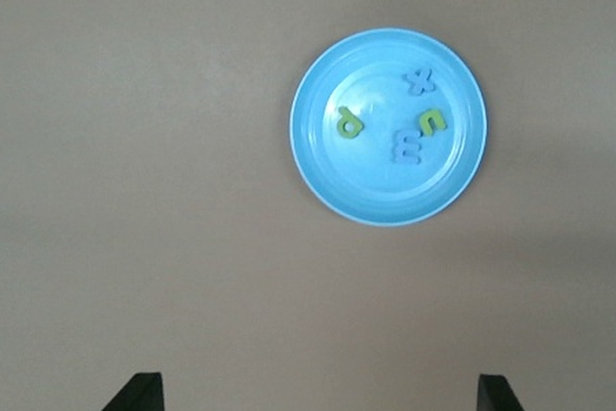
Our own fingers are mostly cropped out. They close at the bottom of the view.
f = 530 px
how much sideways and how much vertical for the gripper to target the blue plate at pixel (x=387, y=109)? right 0.045 m, then up 0.126 m
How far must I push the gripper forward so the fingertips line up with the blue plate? approx. 0.407 m
